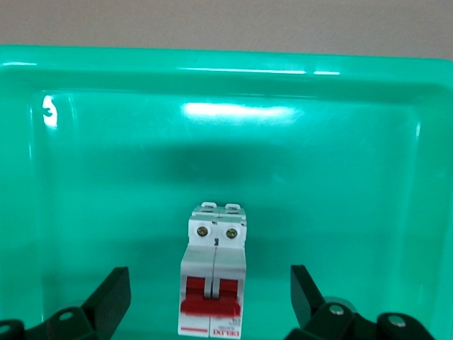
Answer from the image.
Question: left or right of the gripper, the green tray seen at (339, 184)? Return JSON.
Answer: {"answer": "right"}

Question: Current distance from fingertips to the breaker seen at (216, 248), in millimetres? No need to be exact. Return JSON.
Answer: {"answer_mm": 13}

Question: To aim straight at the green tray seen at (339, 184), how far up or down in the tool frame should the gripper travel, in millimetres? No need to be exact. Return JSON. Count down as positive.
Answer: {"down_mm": -45}

